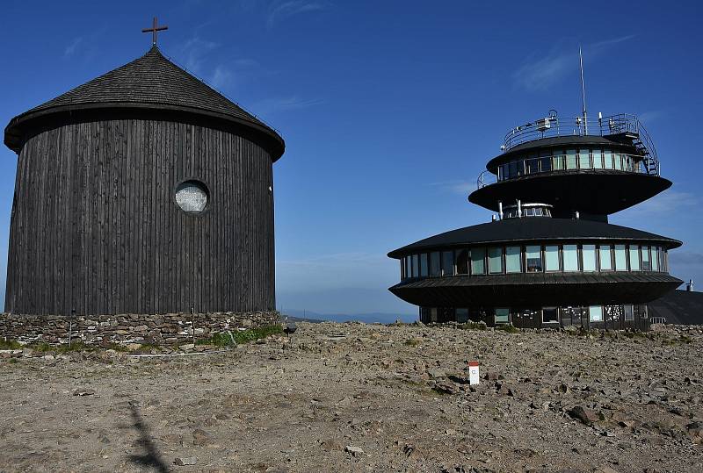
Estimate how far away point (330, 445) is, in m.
8.672
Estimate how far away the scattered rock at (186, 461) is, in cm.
798.8
